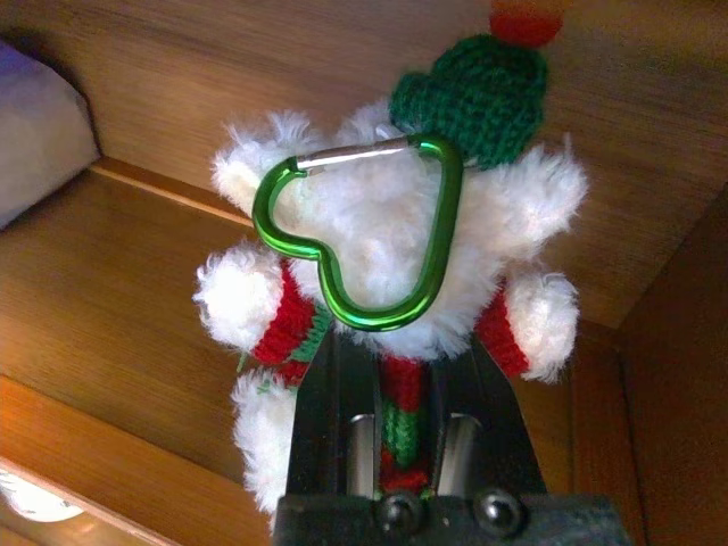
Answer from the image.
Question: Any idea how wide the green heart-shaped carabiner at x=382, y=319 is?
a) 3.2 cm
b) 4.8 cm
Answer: a

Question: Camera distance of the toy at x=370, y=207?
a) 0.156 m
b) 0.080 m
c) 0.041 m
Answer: b

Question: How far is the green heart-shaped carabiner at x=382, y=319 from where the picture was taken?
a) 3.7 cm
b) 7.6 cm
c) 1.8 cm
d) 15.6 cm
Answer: b

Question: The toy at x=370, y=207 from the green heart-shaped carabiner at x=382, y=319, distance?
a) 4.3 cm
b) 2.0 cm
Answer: b

